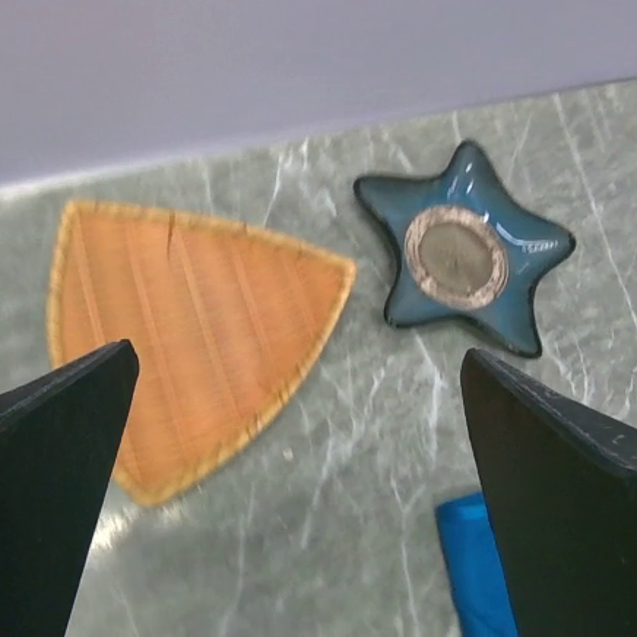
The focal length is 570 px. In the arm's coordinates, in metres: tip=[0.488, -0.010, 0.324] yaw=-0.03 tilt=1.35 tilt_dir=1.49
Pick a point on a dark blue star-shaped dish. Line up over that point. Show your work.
Dark blue star-shaped dish: pixel (474, 253)
Going straight down, the gripper lands at: (216, 494)
Gap right in the image: about 0.222 m
Gap up in the image: about 0.226 m
Image right, in the arm's axes = (cos(yaw), sin(yaw)) = (cos(-0.03), sin(-0.03)) = (1.000, -0.030)
Image up, in the arm's axes = (-sin(yaw), cos(yaw)) = (0.030, 1.000)
Move = gap right * image right + gap up * image up = 0.222 * (1.000, -0.030) + 0.226 * (0.030, 1.000) = (0.229, 0.219) m
Target = tip + move = (0.488, -0.010) + (0.229, 0.219) = (0.717, 0.209) m
Distance to move = sqrt(0.229^2 + 0.219^2) = 0.317 m
Lined up to begin with (within 0.02 m)? 0.317 >= 0.02, so no
